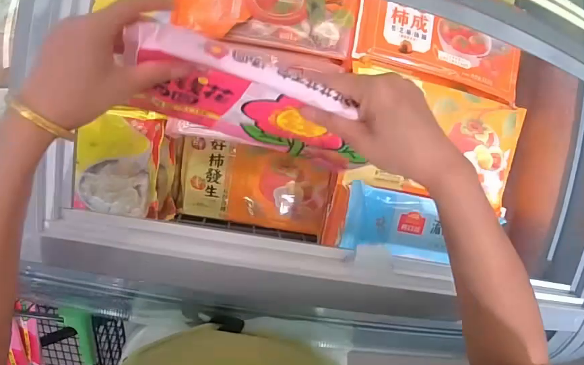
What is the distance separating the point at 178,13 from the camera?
0.550 metres

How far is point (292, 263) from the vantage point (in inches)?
15.93

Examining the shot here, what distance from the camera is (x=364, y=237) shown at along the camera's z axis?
1.822ft

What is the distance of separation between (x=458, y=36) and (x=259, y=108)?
383mm

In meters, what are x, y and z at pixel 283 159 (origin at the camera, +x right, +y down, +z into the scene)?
(-0.015, -0.042, 0.735)

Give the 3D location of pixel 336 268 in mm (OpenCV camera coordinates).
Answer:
(46, 86, 412)

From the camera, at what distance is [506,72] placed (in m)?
0.579

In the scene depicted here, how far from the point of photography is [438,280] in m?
0.416

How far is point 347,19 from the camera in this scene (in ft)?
1.902

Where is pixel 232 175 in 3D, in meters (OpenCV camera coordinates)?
(-0.105, -0.013, 0.730)

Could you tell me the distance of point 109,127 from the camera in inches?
21.82

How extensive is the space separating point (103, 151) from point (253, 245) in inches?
12.06

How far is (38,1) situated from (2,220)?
23.5cm

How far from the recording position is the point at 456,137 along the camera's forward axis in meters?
0.577

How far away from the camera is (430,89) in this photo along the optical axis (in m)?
0.556
